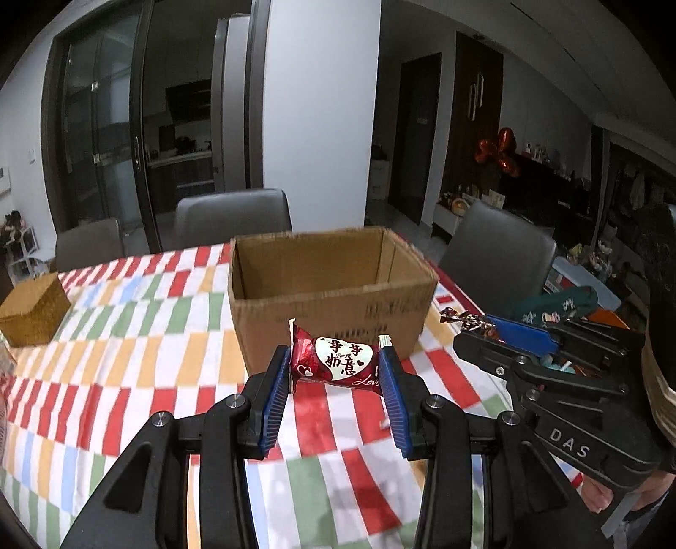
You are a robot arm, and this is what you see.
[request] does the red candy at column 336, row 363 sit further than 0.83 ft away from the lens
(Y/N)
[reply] N
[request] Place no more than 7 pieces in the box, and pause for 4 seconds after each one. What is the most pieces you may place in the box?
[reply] 7 pieces
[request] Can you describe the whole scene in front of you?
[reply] A table with a colorful striped cloth has an open brown box on it, and a gripper in front holds a shiny red wrapped item. Another black gripper reaches in from the right. Dark chairs stand around the table, with glass doors and dim rooms behind.
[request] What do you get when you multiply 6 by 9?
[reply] Multiplying 6 by 9 gives 54.
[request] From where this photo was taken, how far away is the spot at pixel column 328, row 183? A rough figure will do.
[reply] 5 ft
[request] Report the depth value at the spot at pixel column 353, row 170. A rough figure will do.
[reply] 4 ft
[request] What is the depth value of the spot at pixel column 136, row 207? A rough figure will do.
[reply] 4 ft
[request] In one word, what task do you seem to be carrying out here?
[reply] Packing
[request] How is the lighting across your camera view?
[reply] The table is brightly lit, while the rooms in the background are much darker.
